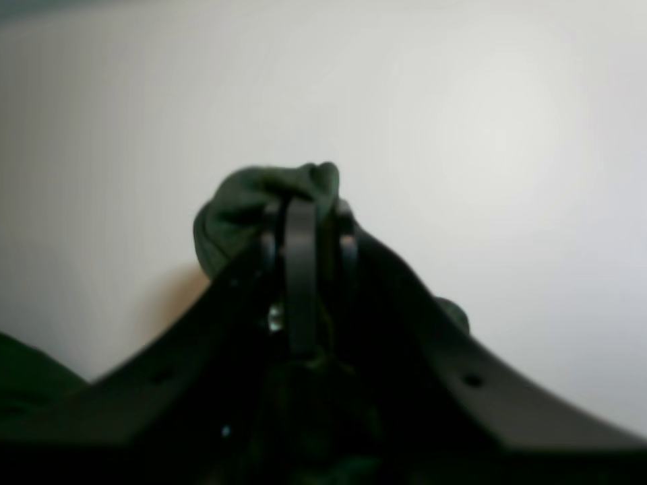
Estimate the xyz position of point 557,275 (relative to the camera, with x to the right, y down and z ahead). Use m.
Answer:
(0.116, 0.016, 0.185)

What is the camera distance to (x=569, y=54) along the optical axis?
209mm

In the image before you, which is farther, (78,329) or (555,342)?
(78,329)

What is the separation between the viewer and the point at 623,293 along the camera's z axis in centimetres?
17.6

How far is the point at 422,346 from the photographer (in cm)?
6.5

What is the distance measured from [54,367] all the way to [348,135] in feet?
0.81

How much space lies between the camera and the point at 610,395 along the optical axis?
0.17 metres

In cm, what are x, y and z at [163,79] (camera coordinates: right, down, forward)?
(-12.6, -12.9, 28.9)

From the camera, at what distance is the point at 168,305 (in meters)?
0.24

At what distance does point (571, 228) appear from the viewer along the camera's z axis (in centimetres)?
18.8

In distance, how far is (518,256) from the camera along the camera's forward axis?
192mm

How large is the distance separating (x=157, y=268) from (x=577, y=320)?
0.806 ft

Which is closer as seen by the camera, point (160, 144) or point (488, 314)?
point (488, 314)

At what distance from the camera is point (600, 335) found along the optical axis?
17.5 cm

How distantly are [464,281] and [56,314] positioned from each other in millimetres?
276

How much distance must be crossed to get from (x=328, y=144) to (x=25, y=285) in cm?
25.2

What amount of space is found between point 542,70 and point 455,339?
0.21m

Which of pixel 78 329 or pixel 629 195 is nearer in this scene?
pixel 629 195

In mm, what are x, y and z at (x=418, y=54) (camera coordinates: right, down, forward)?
(60, -119, 234)

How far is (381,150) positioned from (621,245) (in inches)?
5.21

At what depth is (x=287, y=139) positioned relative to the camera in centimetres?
24.6
